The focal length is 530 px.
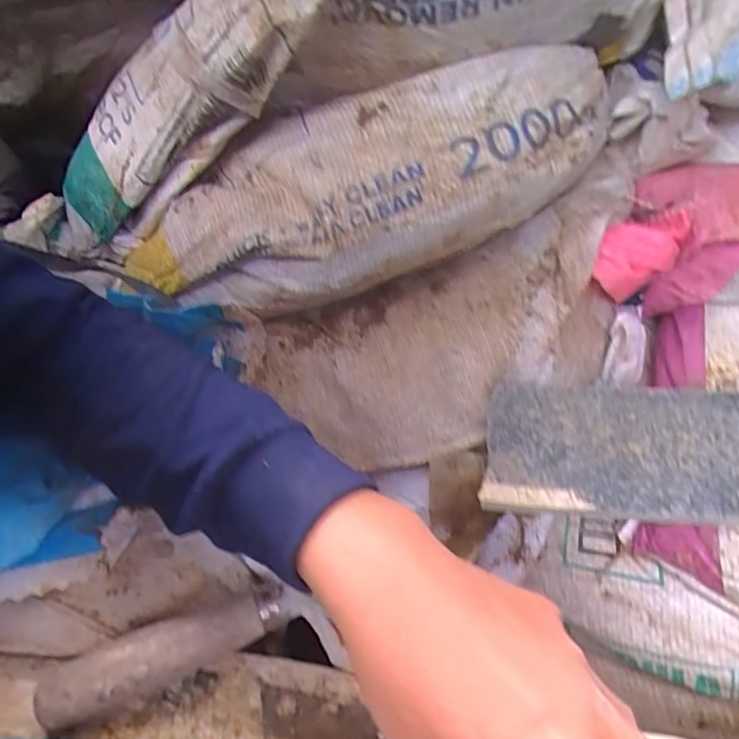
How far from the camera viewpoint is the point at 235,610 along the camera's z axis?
272mm

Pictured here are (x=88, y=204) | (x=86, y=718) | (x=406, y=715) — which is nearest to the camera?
(x=406, y=715)

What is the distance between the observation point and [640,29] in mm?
359

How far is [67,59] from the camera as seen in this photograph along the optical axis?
1.500 ft

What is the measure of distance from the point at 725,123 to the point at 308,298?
29.0cm

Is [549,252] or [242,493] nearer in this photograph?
[242,493]

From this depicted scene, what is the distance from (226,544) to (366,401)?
0.124m

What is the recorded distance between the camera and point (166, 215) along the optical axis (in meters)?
0.356

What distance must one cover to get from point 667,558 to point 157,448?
29.2 cm

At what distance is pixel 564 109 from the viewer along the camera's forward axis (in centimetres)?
31.6

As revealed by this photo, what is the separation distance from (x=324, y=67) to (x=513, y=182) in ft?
0.449

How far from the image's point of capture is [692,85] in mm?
292

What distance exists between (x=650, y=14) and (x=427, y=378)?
29.0cm

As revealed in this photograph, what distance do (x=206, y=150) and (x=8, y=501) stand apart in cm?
23.4

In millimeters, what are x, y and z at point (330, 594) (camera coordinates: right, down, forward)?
(-14, 83, 194)

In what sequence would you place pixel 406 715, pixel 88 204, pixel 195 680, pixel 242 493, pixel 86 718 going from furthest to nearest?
1. pixel 88 204
2. pixel 195 680
3. pixel 86 718
4. pixel 242 493
5. pixel 406 715

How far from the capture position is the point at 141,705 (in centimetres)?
26.9

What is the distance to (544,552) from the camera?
1.150 feet

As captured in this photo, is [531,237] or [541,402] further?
[531,237]

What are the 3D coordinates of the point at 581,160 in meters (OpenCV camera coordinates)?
(0.131, -0.129, 0.326)

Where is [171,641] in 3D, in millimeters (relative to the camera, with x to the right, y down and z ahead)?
(-98, 135, 263)

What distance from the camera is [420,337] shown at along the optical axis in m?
0.336

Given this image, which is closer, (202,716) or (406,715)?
(406,715)
